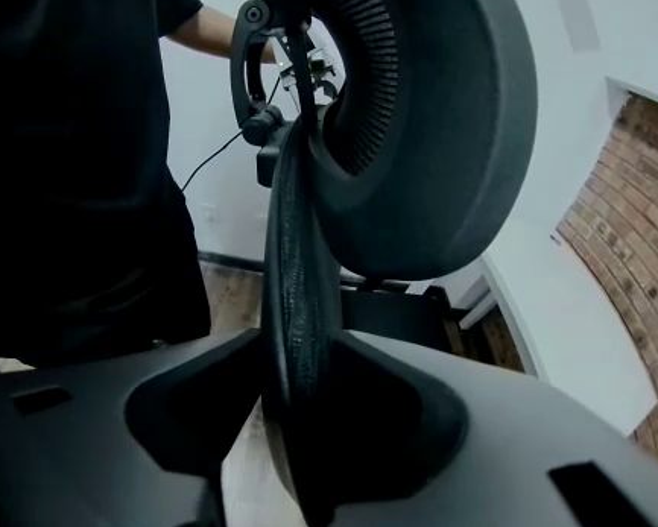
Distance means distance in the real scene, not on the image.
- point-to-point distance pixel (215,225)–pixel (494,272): 115.9cm.
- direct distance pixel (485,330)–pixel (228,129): 168.2cm.
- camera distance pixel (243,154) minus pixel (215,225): -27.6cm.
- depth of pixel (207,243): 116.4cm.
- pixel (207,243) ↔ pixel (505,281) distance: 129.9cm.
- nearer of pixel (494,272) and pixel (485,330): Pixel (494,272).
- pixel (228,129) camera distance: 71.4cm.
